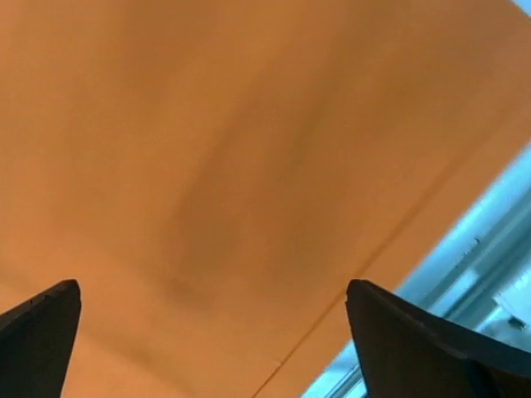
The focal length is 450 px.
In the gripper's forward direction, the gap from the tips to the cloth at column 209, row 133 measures 8.7 cm.
